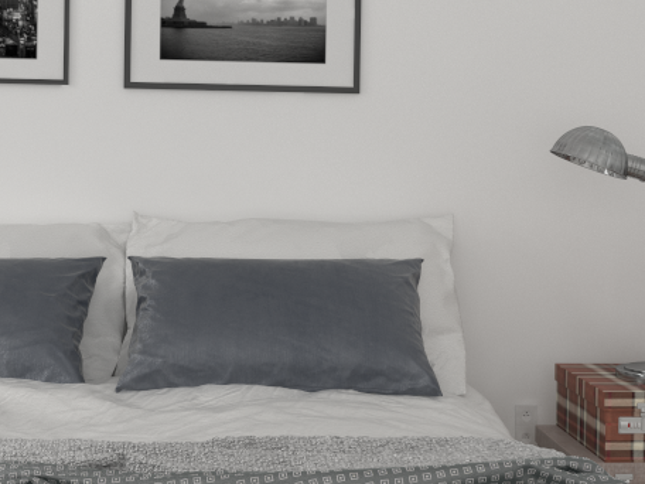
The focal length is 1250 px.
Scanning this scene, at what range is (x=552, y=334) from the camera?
3954mm

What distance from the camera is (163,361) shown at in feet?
10.4

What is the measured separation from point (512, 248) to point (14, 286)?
1542mm

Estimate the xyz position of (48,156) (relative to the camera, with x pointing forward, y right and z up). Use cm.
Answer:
(382, -83, 26)

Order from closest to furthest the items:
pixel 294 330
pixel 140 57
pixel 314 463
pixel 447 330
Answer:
1. pixel 314 463
2. pixel 294 330
3. pixel 447 330
4. pixel 140 57

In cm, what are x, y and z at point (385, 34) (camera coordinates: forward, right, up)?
(387, 20, 64)

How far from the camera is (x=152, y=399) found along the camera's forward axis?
3110 millimetres

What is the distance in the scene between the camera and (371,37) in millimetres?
3869

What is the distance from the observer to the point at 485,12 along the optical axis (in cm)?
389

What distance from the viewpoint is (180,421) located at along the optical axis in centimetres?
282

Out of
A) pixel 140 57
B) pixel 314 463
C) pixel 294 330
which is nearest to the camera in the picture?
pixel 314 463

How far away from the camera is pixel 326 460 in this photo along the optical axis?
2308 millimetres

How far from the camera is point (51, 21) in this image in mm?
3794

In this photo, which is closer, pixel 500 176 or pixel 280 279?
pixel 280 279

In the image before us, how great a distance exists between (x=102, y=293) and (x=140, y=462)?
136 cm

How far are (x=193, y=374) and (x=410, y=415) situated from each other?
0.61m

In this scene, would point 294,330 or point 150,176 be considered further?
point 150,176

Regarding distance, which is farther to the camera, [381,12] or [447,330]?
[381,12]

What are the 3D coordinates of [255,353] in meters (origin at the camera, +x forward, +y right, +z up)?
(3.19, -0.17, -0.28)

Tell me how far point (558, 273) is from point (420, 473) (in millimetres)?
2039

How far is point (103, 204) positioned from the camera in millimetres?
3839

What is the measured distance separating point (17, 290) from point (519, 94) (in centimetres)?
165

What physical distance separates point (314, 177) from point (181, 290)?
2.44 feet
